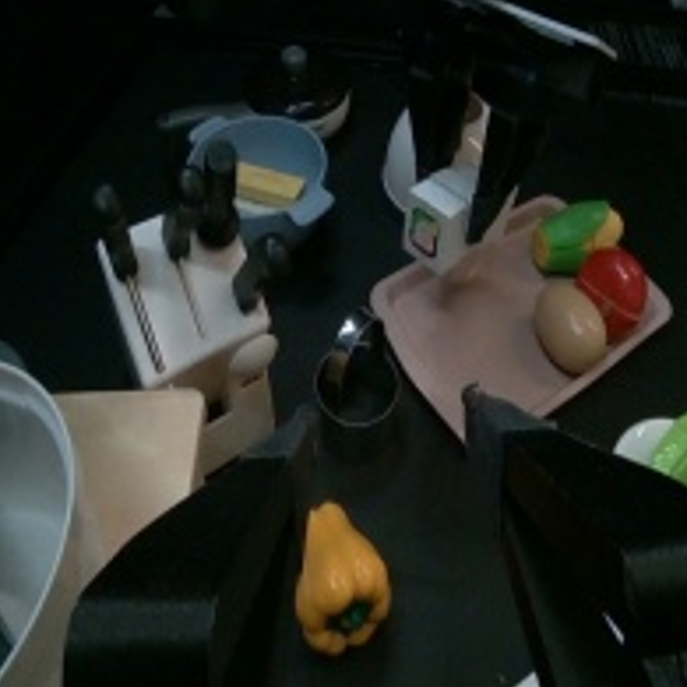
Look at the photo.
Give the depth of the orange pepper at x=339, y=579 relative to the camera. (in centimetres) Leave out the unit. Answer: 29.2
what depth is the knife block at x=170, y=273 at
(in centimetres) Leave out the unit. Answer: 32.6
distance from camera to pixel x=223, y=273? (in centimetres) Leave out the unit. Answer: 32.7
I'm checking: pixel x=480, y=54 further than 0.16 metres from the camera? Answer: Yes
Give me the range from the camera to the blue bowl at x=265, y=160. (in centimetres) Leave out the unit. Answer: 57.2
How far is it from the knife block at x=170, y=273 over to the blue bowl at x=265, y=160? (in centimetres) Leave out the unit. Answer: 27.0
